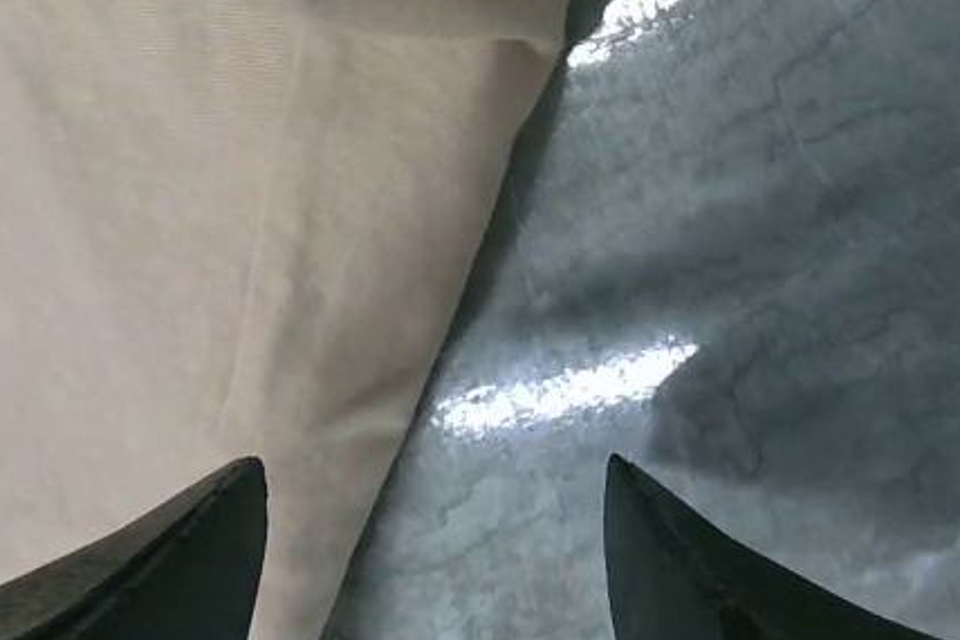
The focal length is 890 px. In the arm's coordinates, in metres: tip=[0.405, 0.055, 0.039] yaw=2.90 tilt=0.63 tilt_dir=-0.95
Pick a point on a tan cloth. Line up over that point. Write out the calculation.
Tan cloth: at (122, 131)
Spot straight below the gripper: (498, 417)
Gap right in the image ≈ -0.070 m
Gap up in the image ≈ 0.050 m
Image right, in the arm's axes = (cos(yaw), sin(yaw)) = (cos(2.90), sin(2.90)) = (-0.971, 0.239)
Image up, in the arm's axes = (-sin(yaw), cos(yaw)) = (-0.239, -0.971)
Move = gap right * image right + gap up * image up = -0.070 * (-0.971, 0.239) + 0.050 * (-0.239, -0.971) = (0.056, -0.065) m
Target = tip + move = (0.405, 0.055) + (0.056, -0.065) = (0.461, -0.010) m
Distance to move = sqrt(0.056^2 + (-0.065)^2) = 0.086 m
Lined up before the move (within 0.02 m)? 0.086 >= 0.02, so no
